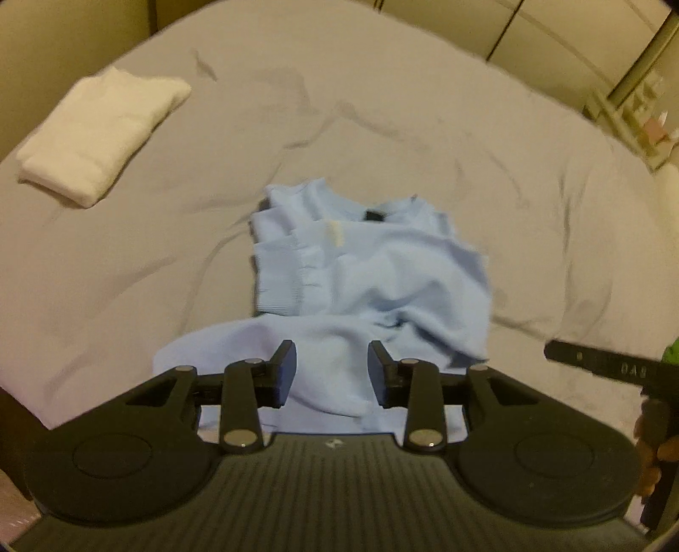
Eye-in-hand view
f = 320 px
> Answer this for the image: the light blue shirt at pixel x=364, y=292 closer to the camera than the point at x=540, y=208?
yes
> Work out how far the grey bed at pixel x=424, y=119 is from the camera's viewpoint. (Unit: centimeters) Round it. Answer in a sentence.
The camera sees the grey bed at pixel x=424, y=119 at a depth of 64 cm.
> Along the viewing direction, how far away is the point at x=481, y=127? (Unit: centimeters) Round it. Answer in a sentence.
The distance from the camera to the point at x=481, y=127 is 69 cm.
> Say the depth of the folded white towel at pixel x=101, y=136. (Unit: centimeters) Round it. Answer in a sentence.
In camera coordinates, the folded white towel at pixel x=101, y=136 has a depth of 39 cm.
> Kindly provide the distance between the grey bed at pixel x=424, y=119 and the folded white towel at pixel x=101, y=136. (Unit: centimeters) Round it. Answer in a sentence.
The grey bed at pixel x=424, y=119 and the folded white towel at pixel x=101, y=136 are 66 cm apart.
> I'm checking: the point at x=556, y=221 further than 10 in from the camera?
yes
